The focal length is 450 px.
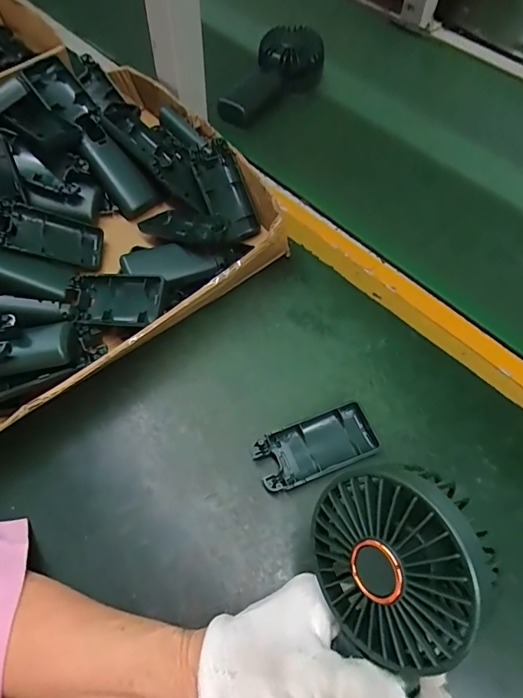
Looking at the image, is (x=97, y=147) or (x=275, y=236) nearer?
(x=275, y=236)

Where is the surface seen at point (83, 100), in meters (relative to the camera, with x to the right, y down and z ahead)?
(-0.187, -0.261, 0.473)

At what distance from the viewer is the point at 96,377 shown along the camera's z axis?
38.6cm

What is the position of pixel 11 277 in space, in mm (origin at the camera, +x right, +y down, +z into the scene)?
(-214, -61, 385)

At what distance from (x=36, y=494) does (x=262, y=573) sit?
0.580 ft

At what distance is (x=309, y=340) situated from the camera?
1.326 ft

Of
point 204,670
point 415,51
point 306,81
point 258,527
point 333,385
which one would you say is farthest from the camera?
point 415,51

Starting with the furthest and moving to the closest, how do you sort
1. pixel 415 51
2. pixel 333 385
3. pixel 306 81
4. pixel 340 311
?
pixel 415 51, pixel 306 81, pixel 340 311, pixel 333 385

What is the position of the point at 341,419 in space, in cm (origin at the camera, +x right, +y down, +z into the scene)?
(6.4, 5.6, 36.1)

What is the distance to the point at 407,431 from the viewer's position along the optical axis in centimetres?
36.2

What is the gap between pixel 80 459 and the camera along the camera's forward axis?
35.0 centimetres

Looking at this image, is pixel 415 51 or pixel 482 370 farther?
pixel 415 51

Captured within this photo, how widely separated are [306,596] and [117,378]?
0.23 m

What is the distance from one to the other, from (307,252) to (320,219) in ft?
0.14

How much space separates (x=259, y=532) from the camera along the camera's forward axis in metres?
0.33

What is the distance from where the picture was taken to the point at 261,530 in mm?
329

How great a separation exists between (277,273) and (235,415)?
15.0 cm

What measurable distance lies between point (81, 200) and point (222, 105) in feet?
0.78

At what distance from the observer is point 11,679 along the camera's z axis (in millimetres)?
241

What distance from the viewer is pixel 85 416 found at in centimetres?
37.1

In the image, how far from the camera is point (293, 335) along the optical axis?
40.5 centimetres

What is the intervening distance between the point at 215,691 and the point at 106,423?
208mm

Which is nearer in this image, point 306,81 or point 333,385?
point 333,385
